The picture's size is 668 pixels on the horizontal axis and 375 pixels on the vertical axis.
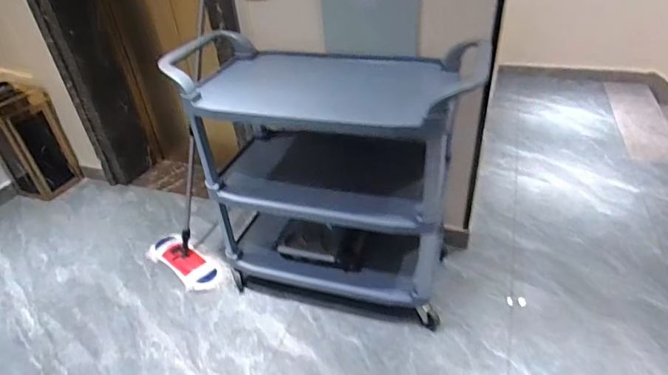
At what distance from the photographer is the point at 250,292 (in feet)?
6.134

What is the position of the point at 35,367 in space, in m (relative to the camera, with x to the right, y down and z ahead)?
(-1.177, 0.712, 1.683)

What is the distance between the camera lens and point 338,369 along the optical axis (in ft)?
5.024

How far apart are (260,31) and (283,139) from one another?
465 mm

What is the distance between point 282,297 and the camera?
1.837 meters

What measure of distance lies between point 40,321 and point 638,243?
2742 mm

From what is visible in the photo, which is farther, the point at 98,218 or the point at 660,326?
the point at 98,218

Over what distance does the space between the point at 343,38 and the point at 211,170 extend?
2.313 feet

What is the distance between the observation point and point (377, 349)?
1.587m

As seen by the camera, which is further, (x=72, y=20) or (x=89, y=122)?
(x=89, y=122)

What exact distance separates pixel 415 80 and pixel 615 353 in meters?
1.209

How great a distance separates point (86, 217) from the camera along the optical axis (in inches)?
98.45

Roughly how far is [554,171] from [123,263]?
2468 mm

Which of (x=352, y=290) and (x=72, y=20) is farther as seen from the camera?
(x=72, y=20)

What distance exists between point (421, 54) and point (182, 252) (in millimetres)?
1420

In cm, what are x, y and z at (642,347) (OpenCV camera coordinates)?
(112.1, 58.1, 155.3)

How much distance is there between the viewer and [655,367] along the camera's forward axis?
4.882 ft

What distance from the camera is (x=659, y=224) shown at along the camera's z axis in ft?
6.934

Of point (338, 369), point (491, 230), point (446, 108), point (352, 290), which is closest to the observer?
point (446, 108)

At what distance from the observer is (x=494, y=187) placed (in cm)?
232.2

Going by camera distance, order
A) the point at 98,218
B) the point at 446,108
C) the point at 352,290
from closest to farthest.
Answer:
the point at 446,108 < the point at 352,290 < the point at 98,218

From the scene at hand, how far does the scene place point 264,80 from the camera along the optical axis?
1.548 metres

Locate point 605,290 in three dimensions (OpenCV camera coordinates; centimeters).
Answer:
(113.5, 43.1, 178.6)
